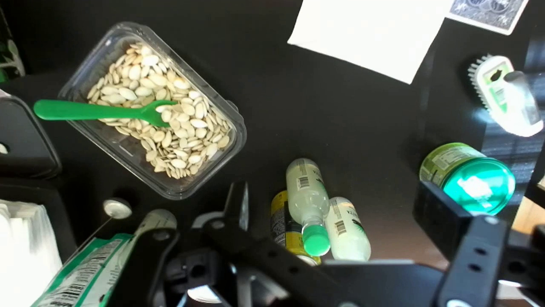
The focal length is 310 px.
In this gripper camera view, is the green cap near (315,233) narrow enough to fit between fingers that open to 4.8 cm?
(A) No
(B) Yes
B
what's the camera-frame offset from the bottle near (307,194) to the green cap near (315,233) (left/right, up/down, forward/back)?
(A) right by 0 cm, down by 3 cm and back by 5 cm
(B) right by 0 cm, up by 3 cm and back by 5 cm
A
